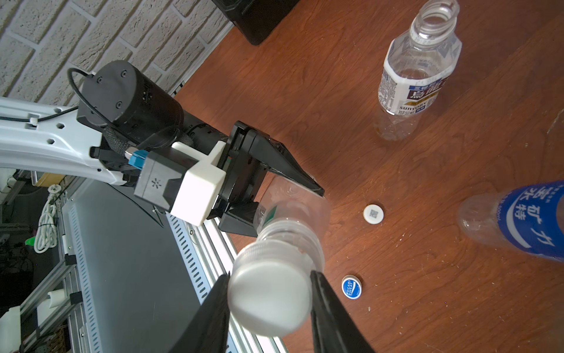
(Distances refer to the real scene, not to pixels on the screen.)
Question: Pixel [403, 251] from pixel [56, 93], distance?
Answer: 0.82 meters.

Question: Would you say pixel [100, 212] or pixel [345, 165] is farther from the camera?
Answer: Pixel [100, 212].

Question: For this image, determine the depth of pixel [64, 180].
Answer: 0.71 meters.

Question: For pixel [56, 93] and pixel [405, 202], whose distance to the camera is larger?
Answer: Pixel [56, 93].

Question: pixel [403, 251] further than 0.2 meters from cam
Answer yes or no.
Answer: Yes.

Question: Distance of pixel [503, 133] from the lens?
Answer: 0.29 meters.

